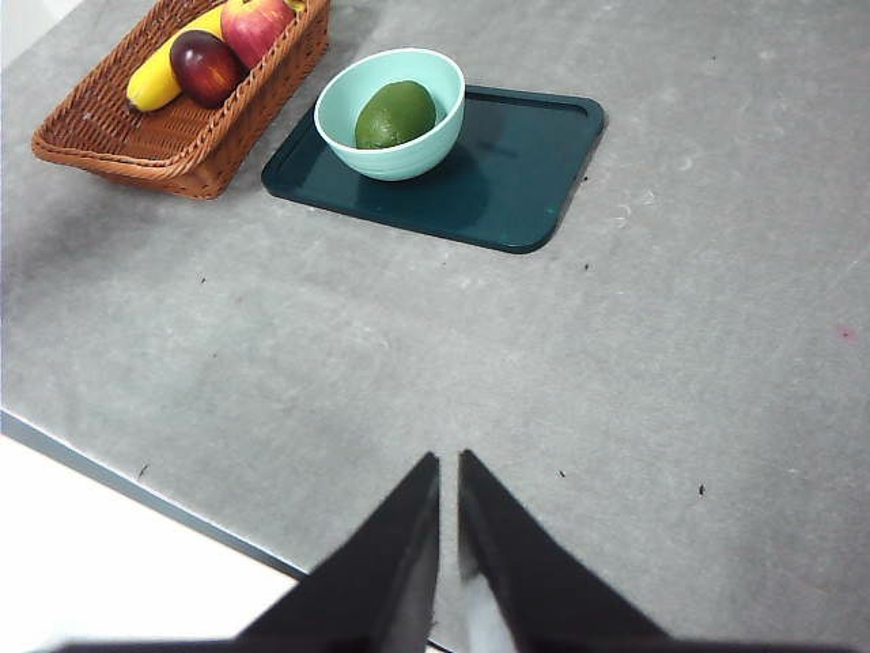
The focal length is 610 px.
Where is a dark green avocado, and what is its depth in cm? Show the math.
Position in the image: (393, 116)
Edges: (357, 126), (433, 101)
Size in the image = √((433 - 357)² + (126 - 101)²) = 80 px
Real size ≈ 6.2 cm
Distance = focal length × real size / size in the image = 610 × 6.2 / 80 = 47.3 cm
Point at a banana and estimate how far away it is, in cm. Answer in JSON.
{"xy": [165, 75], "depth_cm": 58.1}
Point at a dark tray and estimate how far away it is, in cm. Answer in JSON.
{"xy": [517, 170], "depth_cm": 48.7}
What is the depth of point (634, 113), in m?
0.500
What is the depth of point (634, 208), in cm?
44.8
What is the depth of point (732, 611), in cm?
30.1
